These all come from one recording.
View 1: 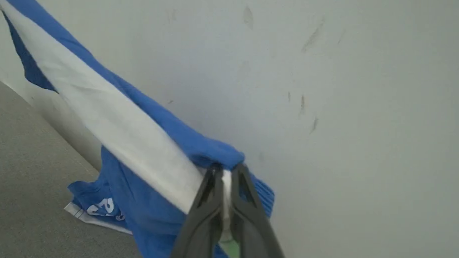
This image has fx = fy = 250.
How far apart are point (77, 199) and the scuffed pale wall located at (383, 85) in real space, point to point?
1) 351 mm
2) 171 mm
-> 1
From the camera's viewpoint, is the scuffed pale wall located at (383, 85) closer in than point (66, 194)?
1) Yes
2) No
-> 1
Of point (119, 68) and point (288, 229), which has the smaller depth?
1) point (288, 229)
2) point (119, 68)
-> 1
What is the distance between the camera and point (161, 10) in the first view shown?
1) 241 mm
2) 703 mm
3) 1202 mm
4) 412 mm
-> 1
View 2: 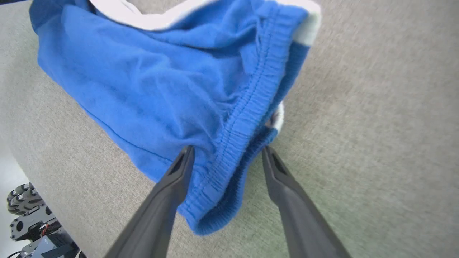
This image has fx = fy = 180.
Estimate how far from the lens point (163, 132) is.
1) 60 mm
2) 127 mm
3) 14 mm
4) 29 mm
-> 2
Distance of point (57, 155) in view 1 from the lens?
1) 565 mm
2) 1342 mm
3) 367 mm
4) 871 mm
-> 3
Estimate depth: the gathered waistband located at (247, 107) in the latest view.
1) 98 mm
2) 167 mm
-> 1
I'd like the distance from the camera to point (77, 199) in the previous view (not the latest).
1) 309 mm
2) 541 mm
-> 1
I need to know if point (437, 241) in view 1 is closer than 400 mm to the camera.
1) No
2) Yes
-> 2
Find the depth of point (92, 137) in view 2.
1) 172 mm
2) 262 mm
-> 1
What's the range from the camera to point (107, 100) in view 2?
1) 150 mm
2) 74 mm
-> 1
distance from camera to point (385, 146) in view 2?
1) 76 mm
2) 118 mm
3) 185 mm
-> 2
